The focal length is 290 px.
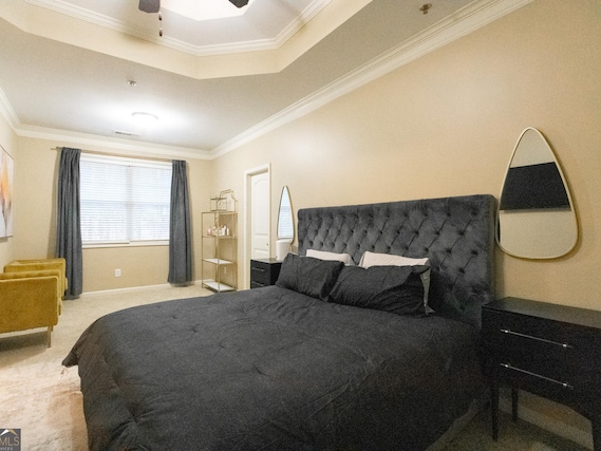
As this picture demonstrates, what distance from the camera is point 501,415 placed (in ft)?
6.28

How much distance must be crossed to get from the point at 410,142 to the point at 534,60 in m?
0.87

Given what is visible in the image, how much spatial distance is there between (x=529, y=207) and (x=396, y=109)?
1285 mm

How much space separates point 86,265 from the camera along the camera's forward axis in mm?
4758

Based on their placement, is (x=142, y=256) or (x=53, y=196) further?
(x=142, y=256)

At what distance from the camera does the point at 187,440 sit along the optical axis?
0.80 metres

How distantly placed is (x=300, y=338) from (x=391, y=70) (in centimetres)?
236

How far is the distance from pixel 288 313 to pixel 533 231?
160 cm

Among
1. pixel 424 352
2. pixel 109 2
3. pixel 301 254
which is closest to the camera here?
pixel 424 352

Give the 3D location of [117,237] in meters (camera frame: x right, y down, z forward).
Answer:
(-3.24, 0.21, 5.09)

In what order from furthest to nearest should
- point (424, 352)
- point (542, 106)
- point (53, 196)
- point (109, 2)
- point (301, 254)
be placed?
point (53, 196), point (301, 254), point (109, 2), point (542, 106), point (424, 352)

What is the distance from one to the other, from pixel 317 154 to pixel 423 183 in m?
1.36

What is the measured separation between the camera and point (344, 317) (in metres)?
1.87

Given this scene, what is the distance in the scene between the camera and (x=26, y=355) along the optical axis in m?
2.67

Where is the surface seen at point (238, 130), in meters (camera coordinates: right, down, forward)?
(-0.99, -1.49, 4.59)

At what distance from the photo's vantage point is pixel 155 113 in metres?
3.84

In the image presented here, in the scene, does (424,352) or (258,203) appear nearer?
(424,352)

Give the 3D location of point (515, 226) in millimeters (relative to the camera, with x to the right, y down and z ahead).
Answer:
(1349, 7, 1887)

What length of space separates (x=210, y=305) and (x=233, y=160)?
11.5 ft

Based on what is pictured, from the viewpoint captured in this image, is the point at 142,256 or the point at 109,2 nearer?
the point at 109,2

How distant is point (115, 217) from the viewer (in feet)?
16.6

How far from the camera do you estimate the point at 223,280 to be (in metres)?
5.51

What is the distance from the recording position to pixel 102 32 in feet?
8.07
